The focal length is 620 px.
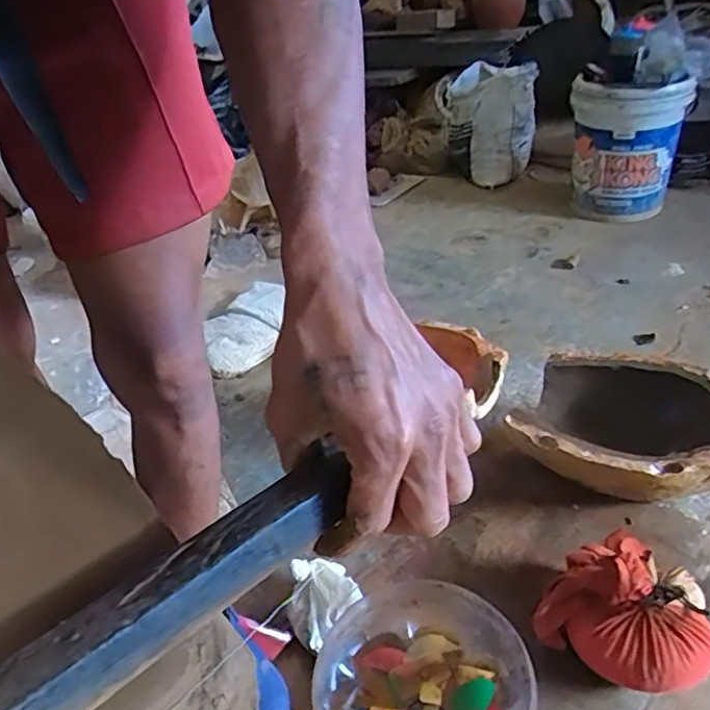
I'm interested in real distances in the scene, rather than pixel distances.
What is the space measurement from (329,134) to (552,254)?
1403 mm

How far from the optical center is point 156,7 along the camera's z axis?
44.7 cm

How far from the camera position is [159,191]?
482 millimetres

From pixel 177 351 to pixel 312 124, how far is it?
285 millimetres

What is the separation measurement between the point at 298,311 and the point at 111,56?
0.264 m

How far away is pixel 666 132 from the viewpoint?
1682 millimetres

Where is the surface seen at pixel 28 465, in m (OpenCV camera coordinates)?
(-0.181, 0.062, 0.344)

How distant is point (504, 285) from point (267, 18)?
127.6 cm

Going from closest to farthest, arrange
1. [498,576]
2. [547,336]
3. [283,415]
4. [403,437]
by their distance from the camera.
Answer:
[403,437] < [283,415] < [498,576] < [547,336]

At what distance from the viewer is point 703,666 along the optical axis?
0.689 m

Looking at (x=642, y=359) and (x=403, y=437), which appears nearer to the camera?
(x=403, y=437)

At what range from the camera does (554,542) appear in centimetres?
92.3

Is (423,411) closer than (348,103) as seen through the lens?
Yes

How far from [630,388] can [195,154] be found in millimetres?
860

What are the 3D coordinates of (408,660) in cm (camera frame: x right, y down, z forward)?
(6.9, 39.0, 77.8)

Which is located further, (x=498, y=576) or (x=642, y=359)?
(x=642, y=359)

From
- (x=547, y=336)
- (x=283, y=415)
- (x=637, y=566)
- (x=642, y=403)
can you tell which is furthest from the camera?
(x=547, y=336)

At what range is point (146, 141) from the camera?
0.464m

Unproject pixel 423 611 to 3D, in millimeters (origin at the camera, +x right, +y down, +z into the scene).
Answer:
(89, 334, 795)

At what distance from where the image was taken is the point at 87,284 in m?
0.529

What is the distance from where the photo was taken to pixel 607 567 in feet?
2.453

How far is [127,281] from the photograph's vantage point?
1.645 ft

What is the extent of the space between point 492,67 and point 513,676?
1974mm
